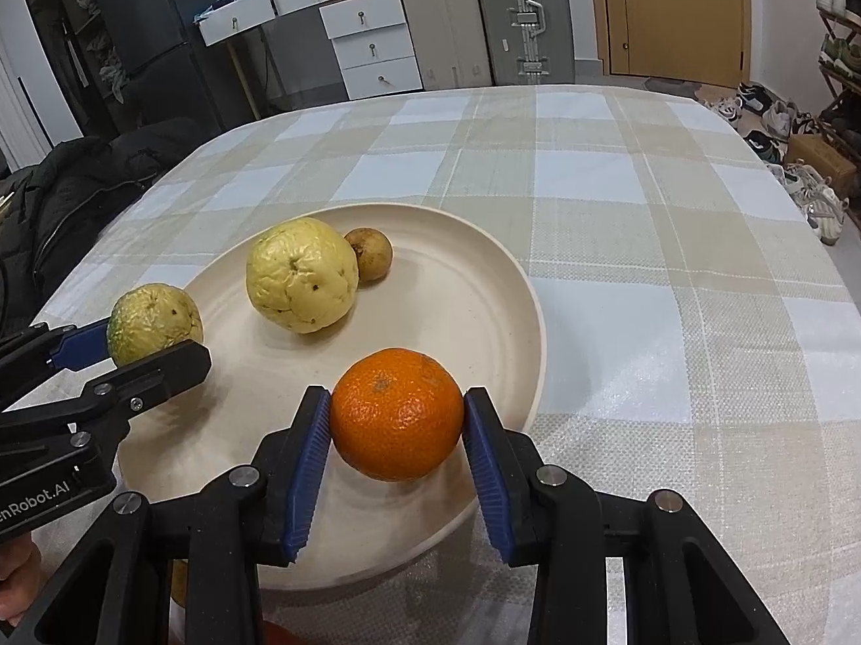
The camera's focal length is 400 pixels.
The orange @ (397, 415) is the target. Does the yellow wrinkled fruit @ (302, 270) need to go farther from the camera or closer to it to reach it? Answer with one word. closer
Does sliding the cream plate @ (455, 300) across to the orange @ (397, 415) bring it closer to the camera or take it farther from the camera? closer
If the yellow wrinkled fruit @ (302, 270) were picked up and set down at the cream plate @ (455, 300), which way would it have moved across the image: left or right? right
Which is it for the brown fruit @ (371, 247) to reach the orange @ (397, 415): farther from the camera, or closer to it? closer
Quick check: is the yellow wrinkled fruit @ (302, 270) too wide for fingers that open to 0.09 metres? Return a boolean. false
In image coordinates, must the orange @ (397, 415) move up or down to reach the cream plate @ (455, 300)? up
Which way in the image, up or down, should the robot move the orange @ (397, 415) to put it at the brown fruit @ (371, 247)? up
